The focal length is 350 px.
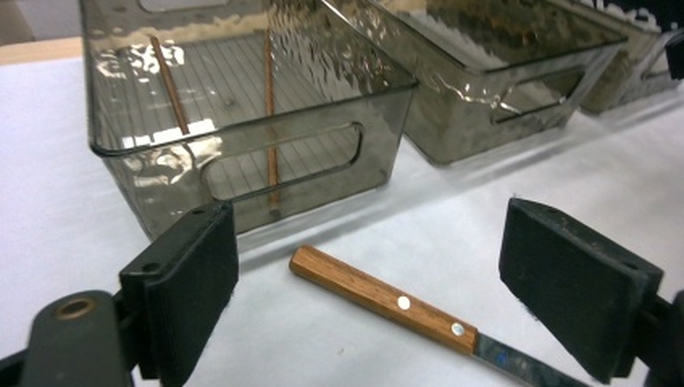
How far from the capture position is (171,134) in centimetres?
25.5

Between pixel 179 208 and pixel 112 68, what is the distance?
180mm

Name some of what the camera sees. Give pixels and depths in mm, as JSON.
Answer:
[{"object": "knife handle", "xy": [379, 297], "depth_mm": 173}]

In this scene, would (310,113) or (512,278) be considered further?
(310,113)

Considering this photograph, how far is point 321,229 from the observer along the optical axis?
0.210 metres

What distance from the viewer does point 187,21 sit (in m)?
0.345

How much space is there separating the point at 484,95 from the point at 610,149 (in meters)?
0.156

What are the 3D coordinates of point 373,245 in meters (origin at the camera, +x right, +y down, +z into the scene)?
(0.019, 0.030, 0.205)

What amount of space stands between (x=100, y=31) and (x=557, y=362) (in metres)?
0.367

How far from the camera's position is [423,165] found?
25.7 centimetres

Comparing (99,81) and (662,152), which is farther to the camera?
(662,152)

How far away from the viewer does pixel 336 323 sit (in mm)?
173

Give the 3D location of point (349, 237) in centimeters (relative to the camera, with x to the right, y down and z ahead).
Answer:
(0.4, 2.6, 20.8)

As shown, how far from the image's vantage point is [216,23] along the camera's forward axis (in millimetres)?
357

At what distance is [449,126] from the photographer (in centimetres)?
23.1

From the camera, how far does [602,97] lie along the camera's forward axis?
31.2 centimetres

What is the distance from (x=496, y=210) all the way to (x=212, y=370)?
19.0cm

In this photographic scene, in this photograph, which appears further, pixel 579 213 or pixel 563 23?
pixel 563 23
